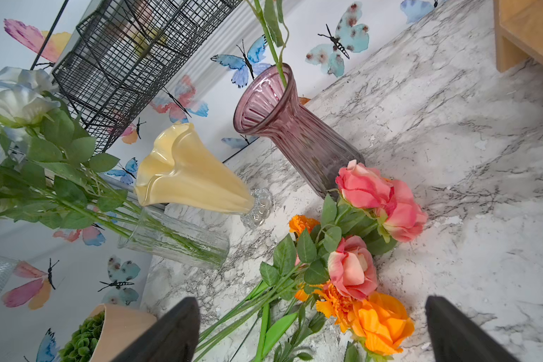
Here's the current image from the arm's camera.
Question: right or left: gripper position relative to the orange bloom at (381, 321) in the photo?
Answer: left

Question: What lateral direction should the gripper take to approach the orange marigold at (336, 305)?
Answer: right

